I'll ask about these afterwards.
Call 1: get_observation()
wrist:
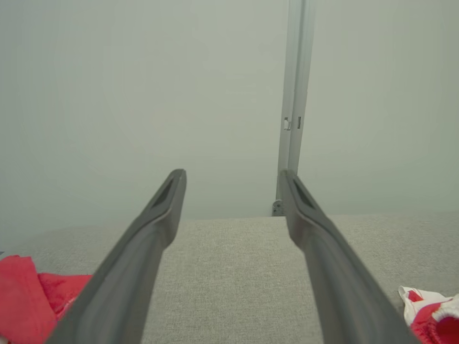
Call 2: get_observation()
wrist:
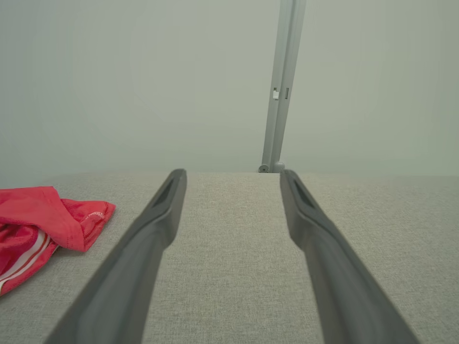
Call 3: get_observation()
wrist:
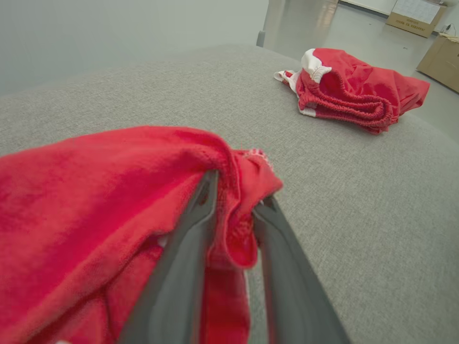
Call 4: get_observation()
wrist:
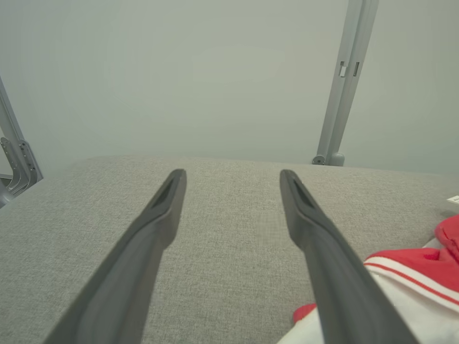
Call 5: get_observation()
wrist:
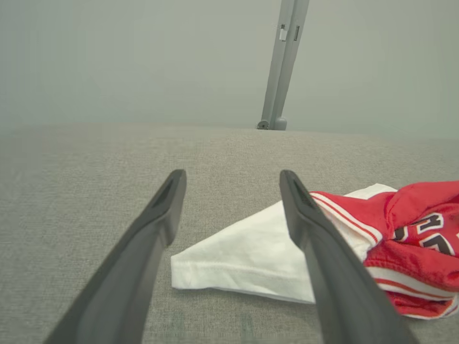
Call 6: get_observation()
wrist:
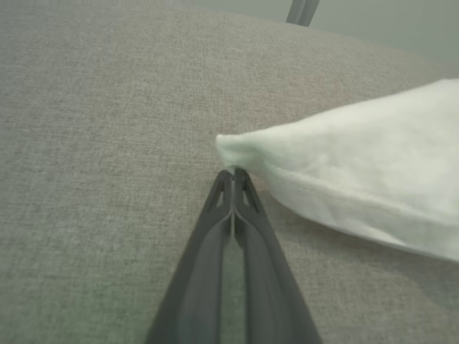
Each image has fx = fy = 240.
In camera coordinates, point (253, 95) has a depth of 15.7 cm.
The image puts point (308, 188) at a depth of 8.5 cm.
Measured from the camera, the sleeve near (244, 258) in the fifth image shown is 16.7 cm away.
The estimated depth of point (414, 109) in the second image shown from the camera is 77.9 cm.
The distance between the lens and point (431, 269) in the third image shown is 17.5 cm.
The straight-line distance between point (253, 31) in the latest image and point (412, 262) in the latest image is 22.3 cm.
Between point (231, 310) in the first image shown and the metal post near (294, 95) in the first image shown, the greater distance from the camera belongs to the metal post near (294, 95) in the first image shown.
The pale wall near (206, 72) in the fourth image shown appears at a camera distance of 60.9 cm.
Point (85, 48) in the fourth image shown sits 60.0 cm from the camera.
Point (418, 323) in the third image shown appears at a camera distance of 14.6 cm.
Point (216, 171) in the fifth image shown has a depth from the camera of 29.5 cm.
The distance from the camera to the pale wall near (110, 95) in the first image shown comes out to 60.0 cm.
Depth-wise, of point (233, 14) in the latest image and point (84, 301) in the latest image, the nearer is point (84, 301) in the latest image.
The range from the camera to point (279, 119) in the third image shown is 26.1 cm.
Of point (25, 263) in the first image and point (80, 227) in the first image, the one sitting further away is point (80, 227) in the first image.
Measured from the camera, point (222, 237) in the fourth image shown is 24.6 cm away.
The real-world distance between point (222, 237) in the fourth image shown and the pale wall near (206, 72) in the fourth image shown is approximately 49.6 cm.
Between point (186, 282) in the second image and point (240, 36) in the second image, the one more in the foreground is point (186, 282) in the second image.
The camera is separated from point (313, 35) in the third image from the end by 54.5 cm.
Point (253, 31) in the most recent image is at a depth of 22.4 cm.
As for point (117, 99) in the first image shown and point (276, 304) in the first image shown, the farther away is point (117, 99) in the first image shown.
